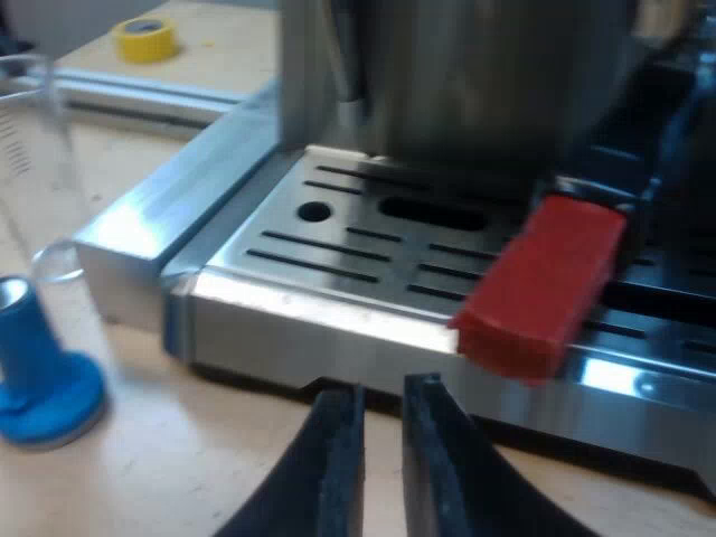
Work out which of the spot at pixel 210,73 and the machine at 449,78 is closer to the camera. Tell me briefly. The machine at 449,78 is in front.
What distance is the spot at pixel 564,78 from the camera at? Tell me briefly. Its depth is about 0.321m.
Tell me how far into the scene the spot at pixel 430,250 sits, measured from the camera. Tell me briefly. The depth is 0.314m.
is the spot at pixel 358,27 nearer to camera compared to the spot at pixel 490,366
Reply YES or NO. NO
What distance separates the spot at pixel 67,94 from the camera? Tell me briefly. Approximately 0.537m.
Estimate the distance between the camera and the spot at pixel 573,297. Tell me briefly. Approximately 0.143m.
